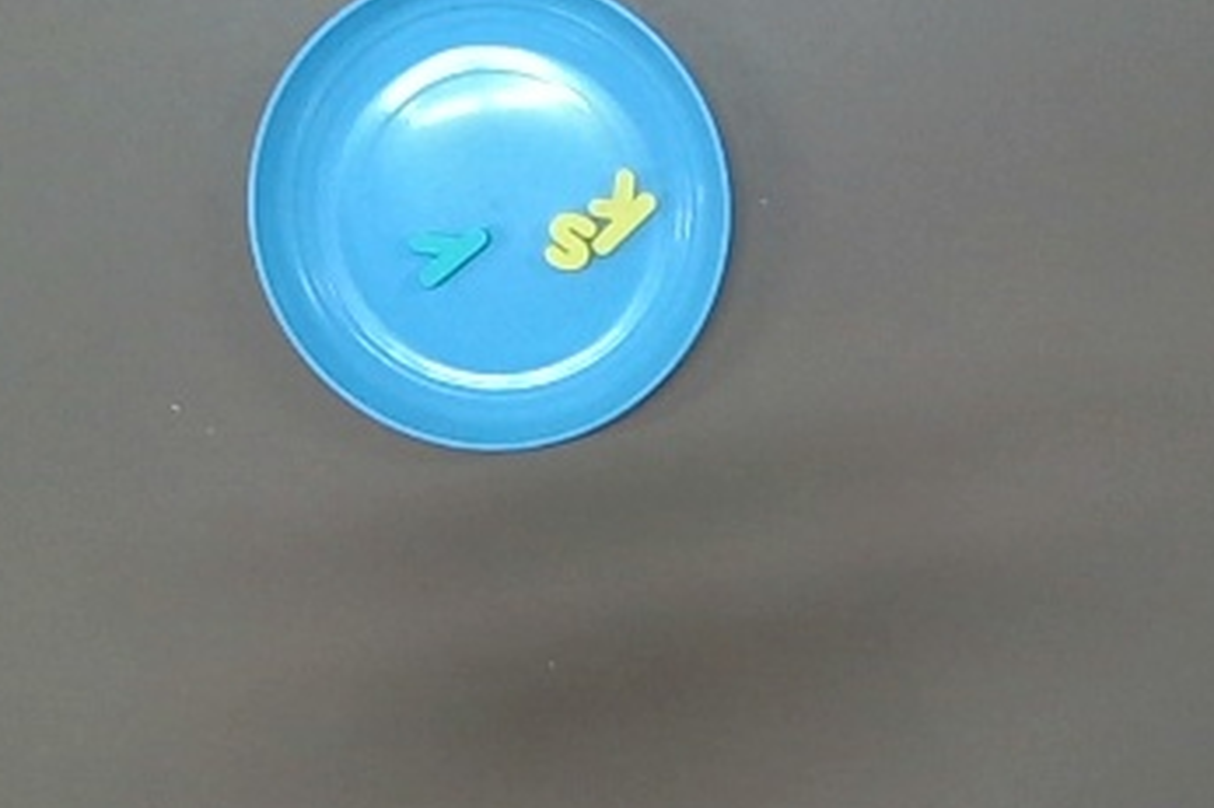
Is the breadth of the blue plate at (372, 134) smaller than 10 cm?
No.

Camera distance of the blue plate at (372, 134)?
Approx. 56.4 cm.

